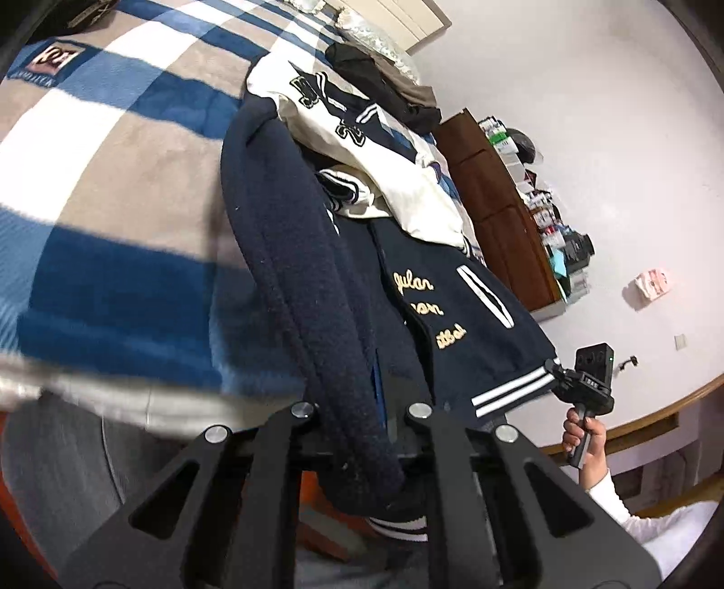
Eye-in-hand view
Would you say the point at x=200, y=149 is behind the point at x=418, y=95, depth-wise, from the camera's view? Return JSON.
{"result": false}
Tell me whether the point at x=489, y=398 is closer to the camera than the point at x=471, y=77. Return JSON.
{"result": true}
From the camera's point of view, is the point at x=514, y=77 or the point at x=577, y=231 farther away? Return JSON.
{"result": "point at x=514, y=77"}
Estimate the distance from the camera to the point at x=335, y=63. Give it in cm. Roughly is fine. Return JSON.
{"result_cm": 66}
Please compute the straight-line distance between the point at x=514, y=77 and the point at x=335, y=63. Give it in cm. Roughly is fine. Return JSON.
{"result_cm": 175}
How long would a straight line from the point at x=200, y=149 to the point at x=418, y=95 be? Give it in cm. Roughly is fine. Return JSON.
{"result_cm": 92}
